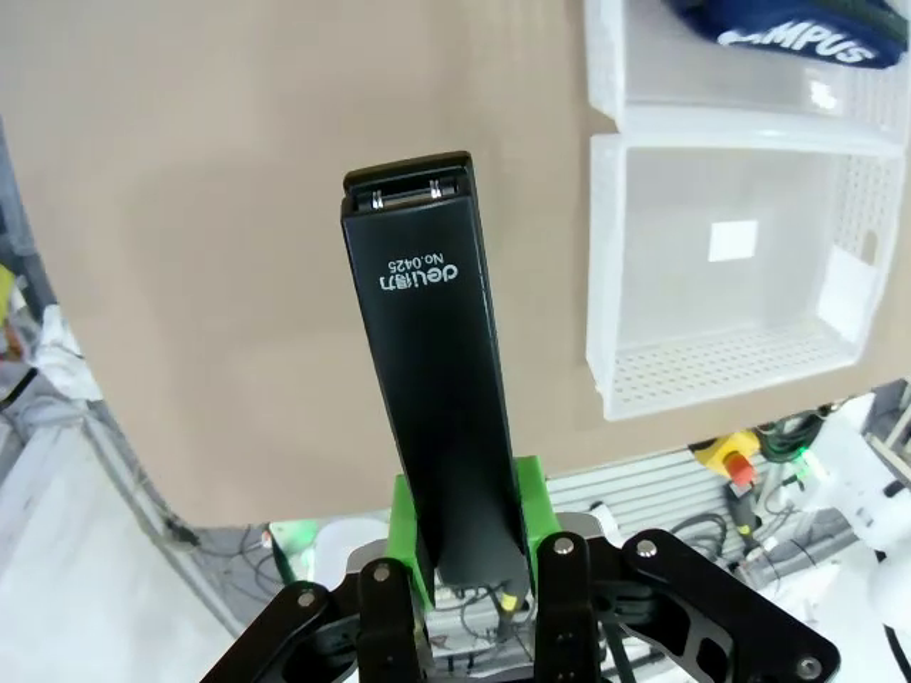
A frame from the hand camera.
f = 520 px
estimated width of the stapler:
2.6 cm
